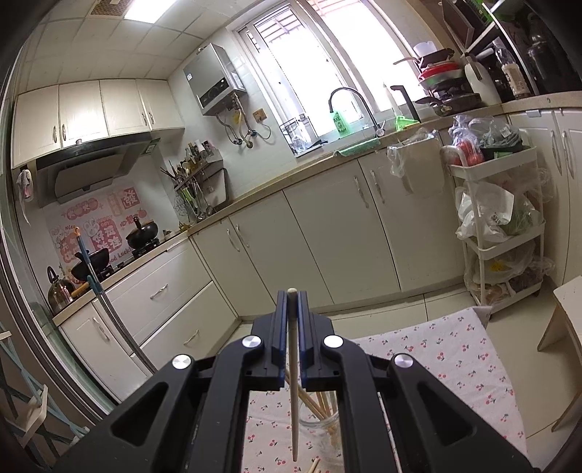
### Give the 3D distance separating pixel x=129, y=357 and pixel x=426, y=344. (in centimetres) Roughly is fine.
124 centimetres

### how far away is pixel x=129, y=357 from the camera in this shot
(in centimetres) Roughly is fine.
80 centimetres

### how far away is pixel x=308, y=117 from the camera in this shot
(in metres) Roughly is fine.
1.41 metres

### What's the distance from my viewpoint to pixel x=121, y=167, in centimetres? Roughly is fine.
132 centimetres

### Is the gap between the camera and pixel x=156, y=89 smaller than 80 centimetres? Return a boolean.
false

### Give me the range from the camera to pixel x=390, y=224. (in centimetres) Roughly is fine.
90 centimetres

